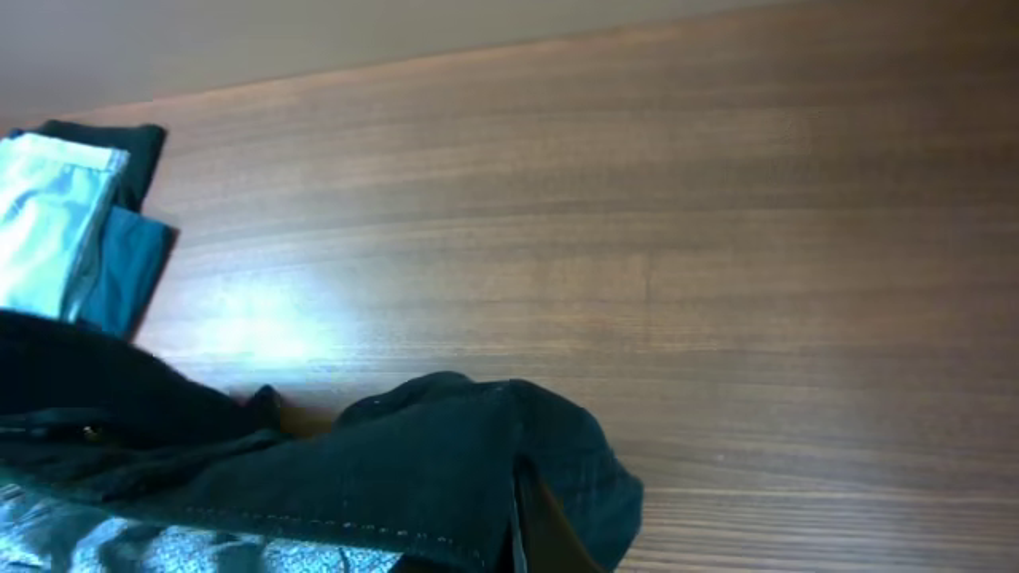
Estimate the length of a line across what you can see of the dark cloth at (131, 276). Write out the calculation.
Physical span ≈ 7.0 cm
Opposite edges: (101, 266), (154, 284)
Span in the image = √((154 − 101)² + (284 − 266)²) = 56 px
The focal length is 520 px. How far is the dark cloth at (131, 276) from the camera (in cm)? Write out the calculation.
Distance from the camera = focal length × physical span / span in the image = 520 × 7.0 / 56 = 65.0 cm
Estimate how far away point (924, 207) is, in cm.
47.4
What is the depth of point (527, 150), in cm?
57.6
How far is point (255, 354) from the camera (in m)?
0.564
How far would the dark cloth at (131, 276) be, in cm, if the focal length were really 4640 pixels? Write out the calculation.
Distance from the camera = focal length × physical span / span in the image = 4640 × 7.0 / 56 = 580.0 cm
